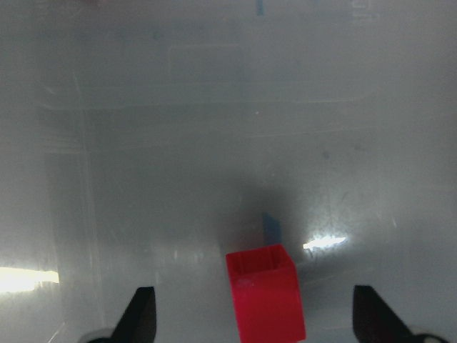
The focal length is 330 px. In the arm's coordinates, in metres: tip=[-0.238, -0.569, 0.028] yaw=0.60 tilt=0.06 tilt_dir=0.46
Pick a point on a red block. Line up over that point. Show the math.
Red block: at (265, 299)
Spot straight below the gripper: (255, 291)
Offset right in the picture ≈ 0.004 m
Offset up in the picture ≈ -0.001 m
Picture right, in the arm's axes = (cos(yaw), sin(yaw)) = (cos(0.60), sin(0.60)) = (0.825, 0.565)
Picture up, in the arm's axes = (-sin(yaw), cos(yaw)) = (-0.565, 0.825)
Move = offset right · picture right + offset up · picture up = 0.004 · (0.825, 0.565) + (-0.001) · (-0.565, 0.825) = (0.004, 0.001) m
New position = tip + move = (-0.238, -0.569) + (0.004, 0.001) = (-0.234, -0.568) m
Length of the move = √(0.004² + 0.001²) = 0.004 m
Lined up already (within 0.02 m)? 0.004 < 0.02, so yes
